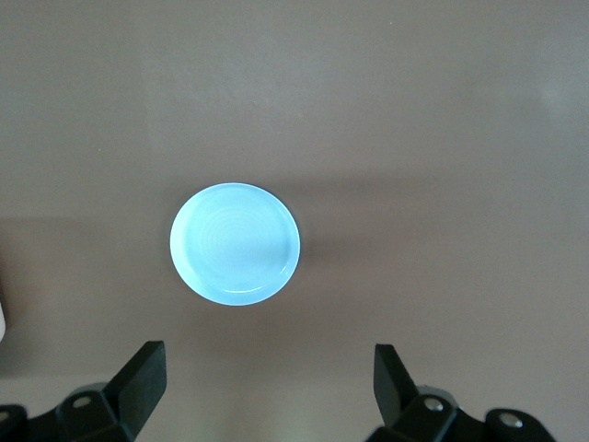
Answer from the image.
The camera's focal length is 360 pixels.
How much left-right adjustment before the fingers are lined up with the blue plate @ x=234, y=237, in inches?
3.0 in to the left or so.

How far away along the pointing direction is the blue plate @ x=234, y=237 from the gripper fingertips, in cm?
36.1 cm forward.

